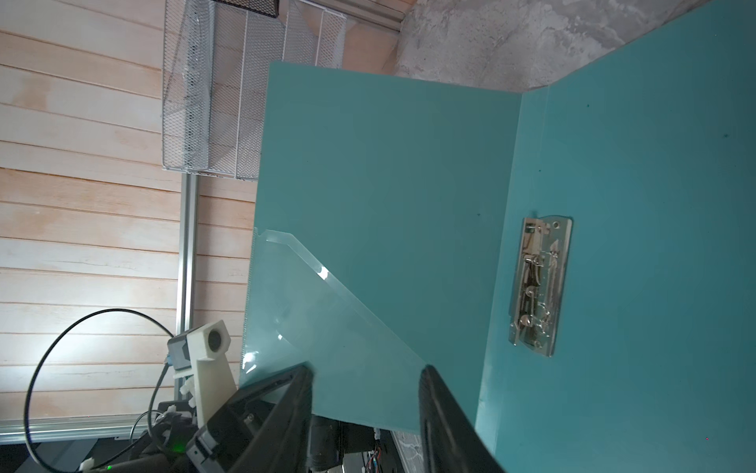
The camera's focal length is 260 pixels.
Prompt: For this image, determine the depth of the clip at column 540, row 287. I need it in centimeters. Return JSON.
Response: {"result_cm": 20.7}

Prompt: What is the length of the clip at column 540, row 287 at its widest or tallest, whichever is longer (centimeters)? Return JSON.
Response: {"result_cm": 10.0}

